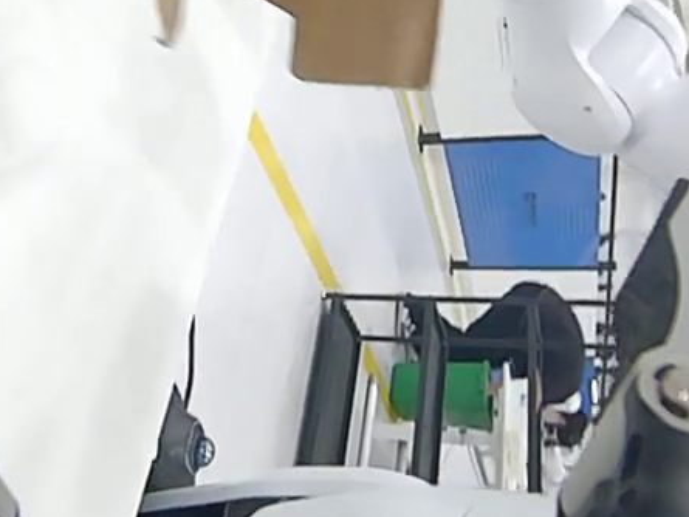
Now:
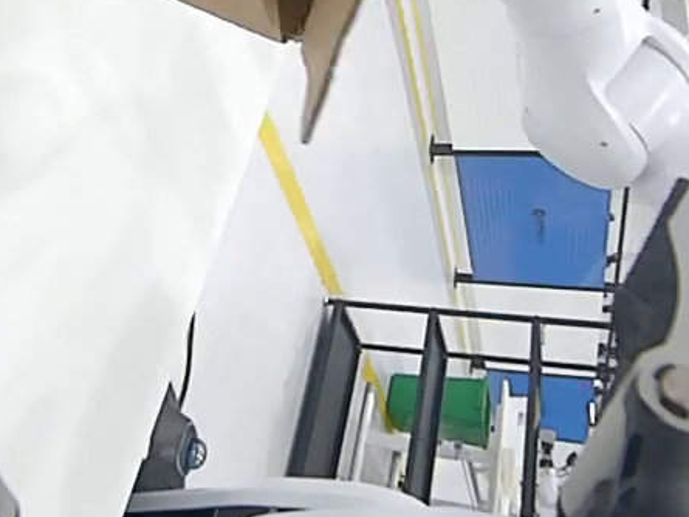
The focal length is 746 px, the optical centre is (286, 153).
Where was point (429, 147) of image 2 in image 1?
[418, 137]
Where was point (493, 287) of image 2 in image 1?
[488, 272]
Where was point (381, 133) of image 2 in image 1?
[369, 126]
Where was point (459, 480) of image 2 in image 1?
[465, 464]
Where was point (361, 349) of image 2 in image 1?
[361, 340]
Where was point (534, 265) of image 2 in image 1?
[529, 248]
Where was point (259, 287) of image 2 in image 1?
[256, 284]
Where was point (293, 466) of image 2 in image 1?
[301, 457]
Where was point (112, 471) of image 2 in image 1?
[120, 474]
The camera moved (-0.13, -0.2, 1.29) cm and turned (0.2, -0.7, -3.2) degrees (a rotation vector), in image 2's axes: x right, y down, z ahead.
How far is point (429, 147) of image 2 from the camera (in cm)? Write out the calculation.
Match in image 1: (418, 137)
Lens distortion: small
With the camera's turn undone = (418, 137) rotated by (-0.2, 0.7, 3.2) degrees = (428, 147)
Disparity in x = 428 − 429 = -1 px, too small to triangulate
Estimated depth ≈ 404.4 cm
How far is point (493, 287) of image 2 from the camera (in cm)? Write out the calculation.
Match in image 1: (488, 272)
Lens distortion: small
With the camera's turn undone = (488, 272) rotated by (-0.2, 0.7, 3.2) degrees = (491, 286)
Disparity in x = 491 − 493 = -2 px, too small to triangulate
Estimated depth ≈ 426.7 cm
